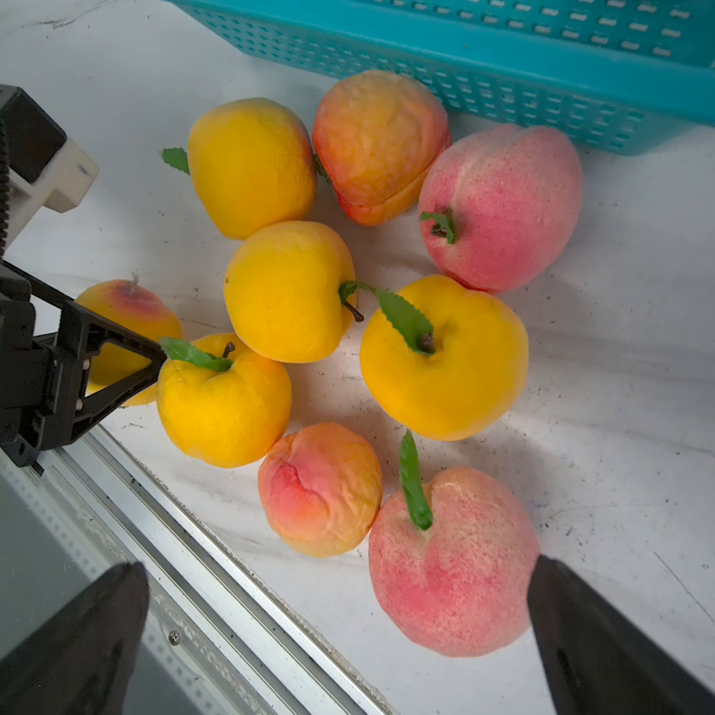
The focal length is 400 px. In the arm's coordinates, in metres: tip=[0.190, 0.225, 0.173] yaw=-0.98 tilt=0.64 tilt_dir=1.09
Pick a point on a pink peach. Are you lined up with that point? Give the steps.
Pink peach: pixel (503, 182)
Where the gripper would land if it went straight down: (414, 487)
Gap right in the image ≈ 0.043 m
Gap up in the image ≈ 0.125 m
Image right, in the arm's axes = (cos(yaw), sin(yaw)) = (cos(-0.98), sin(-0.98)) = (0.557, -0.830)
Image up, in the arm's axes = (-sin(yaw), cos(yaw)) = (0.830, 0.557)
Move = gap right × image right + gap up × image up = 0.043 × (0.557, -0.830) + 0.125 × (0.830, 0.557) = (0.128, 0.034) m
Target = tip + move = (0.190, 0.225) + (0.128, 0.034) = (0.318, 0.259) m
Distance to move = √(0.128² + 0.034²) = 0.132 m
Lined up (within 0.02 m)? 0.132 ≥ 0.02, so no
